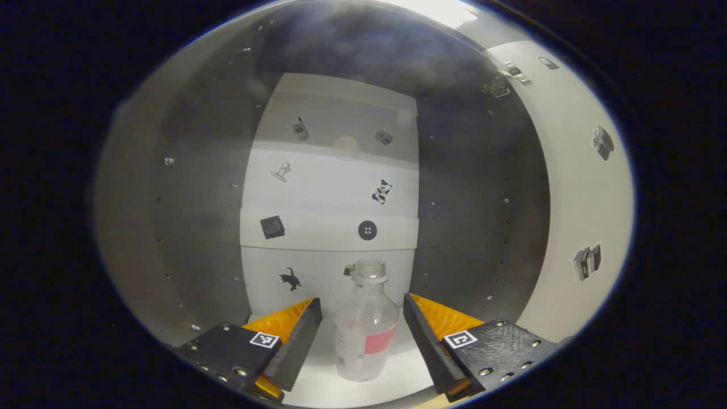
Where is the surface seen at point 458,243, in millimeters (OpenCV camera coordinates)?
(171, 73, 284)

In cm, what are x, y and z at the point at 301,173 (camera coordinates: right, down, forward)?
(-11.4, -7.4, 32.7)

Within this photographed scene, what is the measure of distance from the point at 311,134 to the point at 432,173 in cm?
27.3

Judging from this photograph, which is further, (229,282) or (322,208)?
(322,208)

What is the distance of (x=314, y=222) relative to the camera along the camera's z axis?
0.328m

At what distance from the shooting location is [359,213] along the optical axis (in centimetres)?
36.0

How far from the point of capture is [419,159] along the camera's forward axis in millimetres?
417

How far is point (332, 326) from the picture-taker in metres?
0.283

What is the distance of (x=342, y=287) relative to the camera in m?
0.337

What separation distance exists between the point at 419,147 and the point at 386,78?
0.226m

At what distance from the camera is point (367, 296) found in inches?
5.69

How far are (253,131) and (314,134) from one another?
12.9 cm

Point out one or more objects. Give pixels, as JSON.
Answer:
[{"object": "white cabinet floor", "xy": [397, 378]}, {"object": "opened cabinet door", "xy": [574, 187]}]

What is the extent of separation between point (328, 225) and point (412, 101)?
17.39 inches

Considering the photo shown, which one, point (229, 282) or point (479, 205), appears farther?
point (479, 205)

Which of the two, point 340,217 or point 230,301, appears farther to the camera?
point 340,217

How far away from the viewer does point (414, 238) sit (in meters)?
0.396

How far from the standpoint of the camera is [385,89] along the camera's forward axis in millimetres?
396
